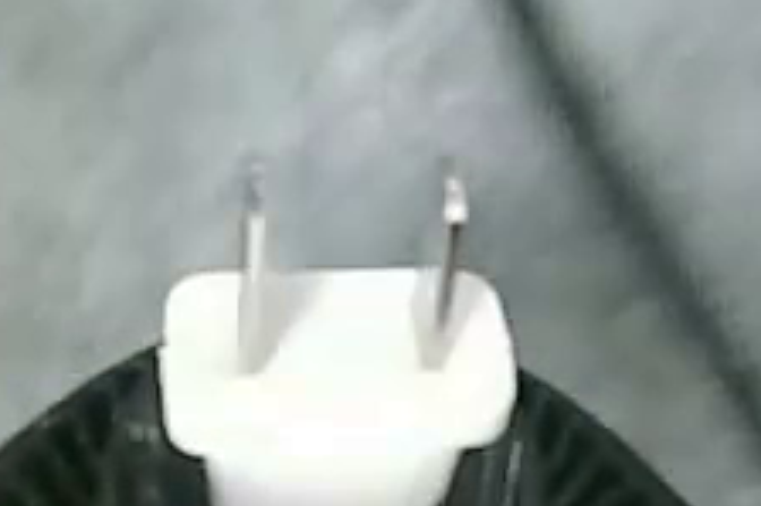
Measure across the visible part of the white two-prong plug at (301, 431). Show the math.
Real size: about 2.4 cm
Opposite edges: (168, 431), (501, 431)
Size in the image = 501 - 168 = 333 px
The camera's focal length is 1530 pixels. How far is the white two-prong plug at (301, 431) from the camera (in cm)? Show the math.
Distance from the camera = focal length * real size / size in the image = 1530 * 2.4 / 333 = 11.0 cm
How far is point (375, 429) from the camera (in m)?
0.109
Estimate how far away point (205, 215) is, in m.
0.166
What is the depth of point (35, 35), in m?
0.155
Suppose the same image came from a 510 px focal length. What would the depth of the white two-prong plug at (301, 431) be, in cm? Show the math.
Distance from the camera = focal length * real size / size in the image = 510 * 2.4 / 333 = 3.7 cm
